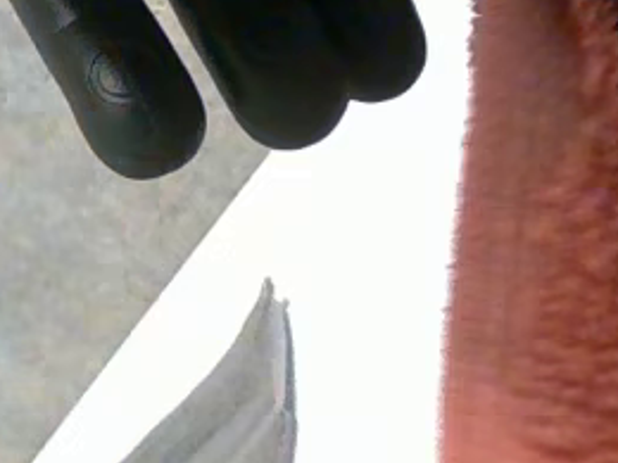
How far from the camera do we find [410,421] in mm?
368

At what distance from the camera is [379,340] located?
0.417m

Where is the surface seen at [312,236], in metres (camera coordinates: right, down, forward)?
(0.003, 0.002, 0.533)

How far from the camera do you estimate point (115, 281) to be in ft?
2.158

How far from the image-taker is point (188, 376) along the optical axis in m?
0.555

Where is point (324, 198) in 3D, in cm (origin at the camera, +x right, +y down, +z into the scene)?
(1.0, -2.0, 54.8)

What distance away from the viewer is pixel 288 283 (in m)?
0.520

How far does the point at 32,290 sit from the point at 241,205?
0.487ft

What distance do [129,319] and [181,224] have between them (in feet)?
0.248

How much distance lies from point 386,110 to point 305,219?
0.266 feet

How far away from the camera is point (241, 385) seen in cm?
47.1

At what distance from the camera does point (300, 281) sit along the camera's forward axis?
0.510 m

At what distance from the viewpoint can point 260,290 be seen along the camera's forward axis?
54.5 cm

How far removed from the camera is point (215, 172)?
0.658 metres

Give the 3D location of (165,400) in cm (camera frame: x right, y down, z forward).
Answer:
(-8.2, 9.7, 56.0)
